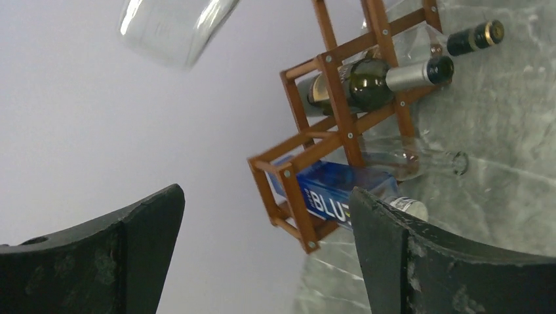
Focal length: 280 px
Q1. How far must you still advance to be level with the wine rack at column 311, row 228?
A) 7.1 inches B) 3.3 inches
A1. B) 3.3 inches

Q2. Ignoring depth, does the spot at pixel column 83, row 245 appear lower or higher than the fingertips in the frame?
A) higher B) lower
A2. B) lower

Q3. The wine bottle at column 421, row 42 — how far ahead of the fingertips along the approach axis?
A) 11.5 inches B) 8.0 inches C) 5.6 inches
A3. A) 11.5 inches

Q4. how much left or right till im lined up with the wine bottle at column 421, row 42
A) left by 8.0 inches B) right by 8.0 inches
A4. B) right by 8.0 inches

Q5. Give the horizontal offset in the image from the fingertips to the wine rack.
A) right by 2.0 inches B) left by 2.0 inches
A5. A) right by 2.0 inches

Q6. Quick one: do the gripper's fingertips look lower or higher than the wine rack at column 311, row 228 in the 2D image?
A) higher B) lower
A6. A) higher

